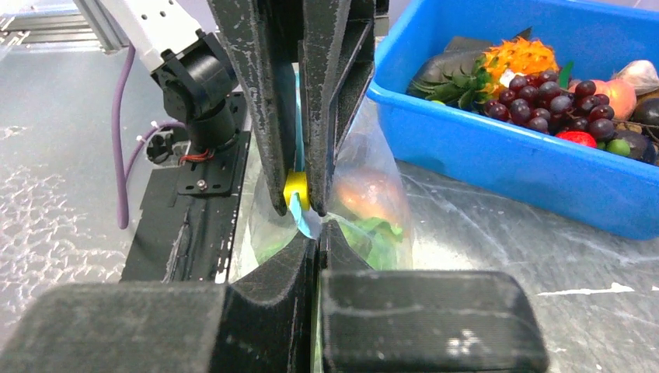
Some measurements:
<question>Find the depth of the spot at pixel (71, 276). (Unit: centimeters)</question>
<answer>37.1</answer>
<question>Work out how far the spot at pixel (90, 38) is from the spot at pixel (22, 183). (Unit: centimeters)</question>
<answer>36.6</answer>
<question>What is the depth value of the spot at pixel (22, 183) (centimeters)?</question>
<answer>45.3</answer>
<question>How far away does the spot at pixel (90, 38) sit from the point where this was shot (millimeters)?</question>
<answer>666</answer>
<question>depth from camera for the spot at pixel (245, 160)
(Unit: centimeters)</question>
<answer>46.6</answer>
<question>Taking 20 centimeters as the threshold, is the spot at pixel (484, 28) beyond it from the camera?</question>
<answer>yes</answer>
